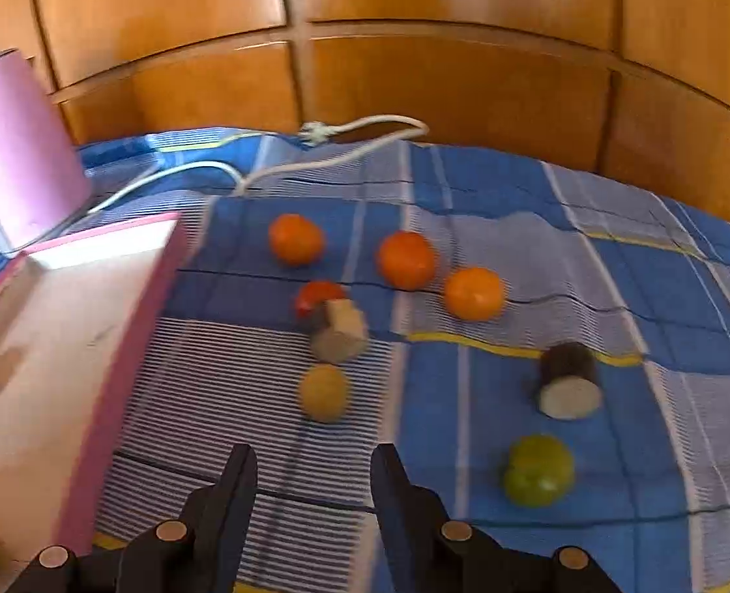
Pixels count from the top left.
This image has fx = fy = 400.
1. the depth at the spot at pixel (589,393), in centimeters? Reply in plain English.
Seen from the camera, the spot at pixel (589,393) lies at a depth of 17.5 centimeters.
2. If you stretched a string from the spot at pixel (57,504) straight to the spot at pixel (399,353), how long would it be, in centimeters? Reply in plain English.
From the spot at pixel (57,504) to the spot at pixel (399,353) it is 20.6 centimeters.
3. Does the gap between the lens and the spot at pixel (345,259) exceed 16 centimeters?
yes
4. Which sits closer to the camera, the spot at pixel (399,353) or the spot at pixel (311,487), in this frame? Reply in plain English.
The nearer to the camera, of the spot at pixel (399,353) and the spot at pixel (311,487), is the spot at pixel (311,487).
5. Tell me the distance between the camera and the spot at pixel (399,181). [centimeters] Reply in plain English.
From the lens, the spot at pixel (399,181) is about 38.6 centimeters away.
